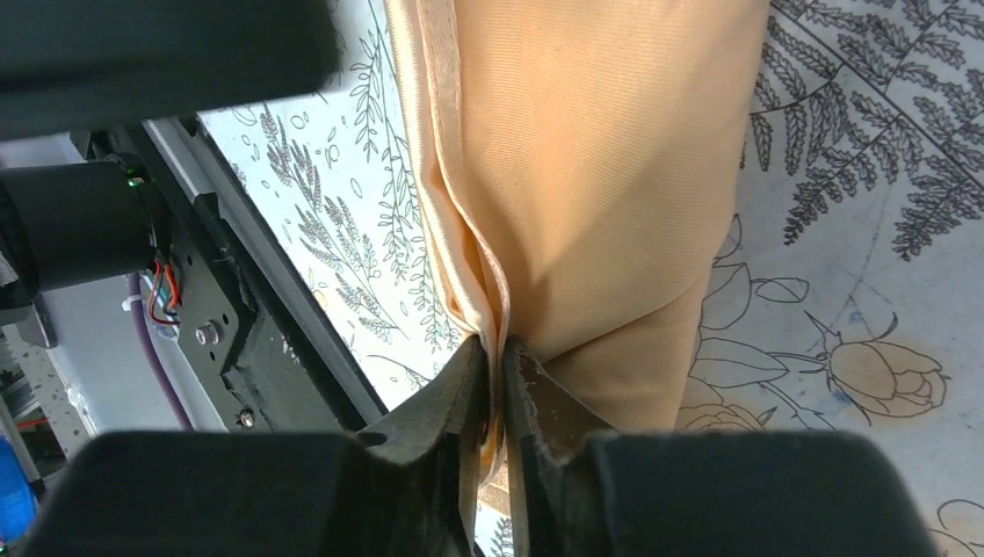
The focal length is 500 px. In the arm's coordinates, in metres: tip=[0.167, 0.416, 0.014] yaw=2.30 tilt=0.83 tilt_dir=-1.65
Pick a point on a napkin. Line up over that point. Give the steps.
Napkin: pixel (580, 175)
Going straight down, the gripper lands at: (512, 335)
Gap right in the picture ≈ 0.030 m
Gap up in the picture ≈ 0.051 m
Picture right, in the arm's axes = (cos(yaw), sin(yaw)) = (cos(2.30), sin(2.30)) = (-0.666, 0.746)
Picture up, in the arm's axes = (-sin(yaw), cos(yaw)) = (-0.746, -0.666)
Move = gap right × picture right + gap up × picture up = 0.030 × (-0.666, 0.746) + 0.051 × (-0.746, -0.666) = (-0.058, -0.012) m
New position = tip + move = (0.167, 0.416) + (-0.058, -0.012) = (0.109, 0.404) m
Length of the move = √((-0.058)² + (-0.012)²) = 0.059 m
Lined up already (within 0.02 m)? 0.059 ≥ 0.02, so no
